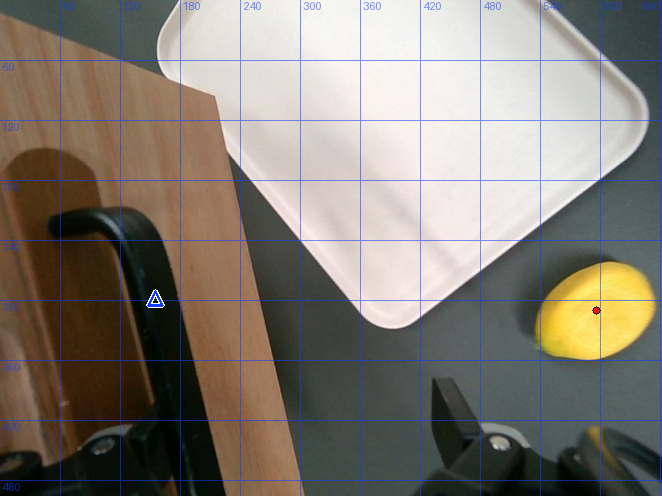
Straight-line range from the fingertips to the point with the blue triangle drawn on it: 73 mm.
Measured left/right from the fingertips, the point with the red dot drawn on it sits 196 mm right.
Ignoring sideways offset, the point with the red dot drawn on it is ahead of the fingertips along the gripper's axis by 129 mm.
